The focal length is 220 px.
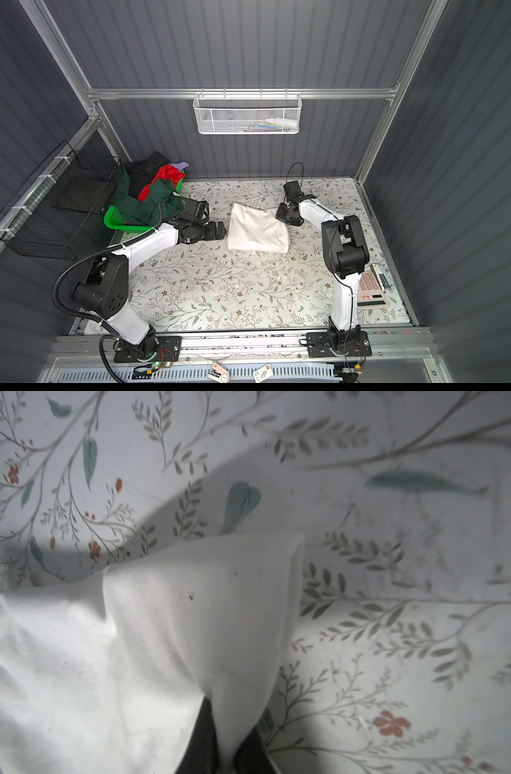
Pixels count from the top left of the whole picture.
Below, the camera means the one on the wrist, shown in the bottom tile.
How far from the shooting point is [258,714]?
0.269ft

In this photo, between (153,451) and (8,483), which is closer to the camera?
(153,451)

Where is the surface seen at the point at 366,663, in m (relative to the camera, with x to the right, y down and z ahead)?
(0.054, 0.038, 0.117)

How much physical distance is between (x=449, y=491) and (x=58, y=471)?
0.242 meters

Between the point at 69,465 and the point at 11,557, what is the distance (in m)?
0.109

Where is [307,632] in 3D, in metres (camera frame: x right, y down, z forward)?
(0.027, 0.025, 0.121)

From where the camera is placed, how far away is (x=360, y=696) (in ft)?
0.395

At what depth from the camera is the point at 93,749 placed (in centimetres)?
15.5

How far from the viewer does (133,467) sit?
132 millimetres

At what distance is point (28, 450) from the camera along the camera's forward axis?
0.150m

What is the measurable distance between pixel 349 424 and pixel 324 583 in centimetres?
7.1

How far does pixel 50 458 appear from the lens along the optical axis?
0.146 metres

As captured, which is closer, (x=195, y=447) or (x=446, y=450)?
(x=446, y=450)

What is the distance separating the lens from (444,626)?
0.359ft

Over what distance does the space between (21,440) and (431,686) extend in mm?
317

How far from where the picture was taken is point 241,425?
0.115 m

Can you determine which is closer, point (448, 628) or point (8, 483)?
point (448, 628)
